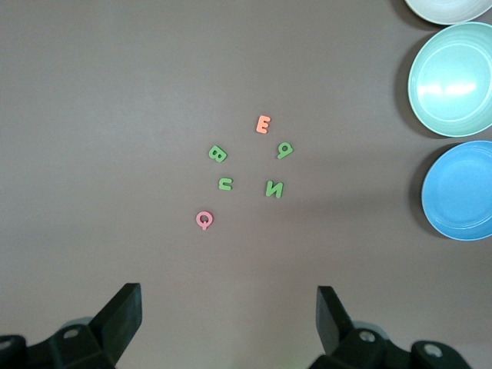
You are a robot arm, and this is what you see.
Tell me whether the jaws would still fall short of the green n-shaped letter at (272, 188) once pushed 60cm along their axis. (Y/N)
N
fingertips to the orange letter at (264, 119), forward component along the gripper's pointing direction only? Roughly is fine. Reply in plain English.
42cm from the fingertips.
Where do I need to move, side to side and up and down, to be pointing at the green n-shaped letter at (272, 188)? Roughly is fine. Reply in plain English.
You'd go 6cm right and 2cm up.
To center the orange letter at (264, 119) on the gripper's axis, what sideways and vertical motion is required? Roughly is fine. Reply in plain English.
Needs 4cm right and 16cm up to point at the orange letter at (264, 119).
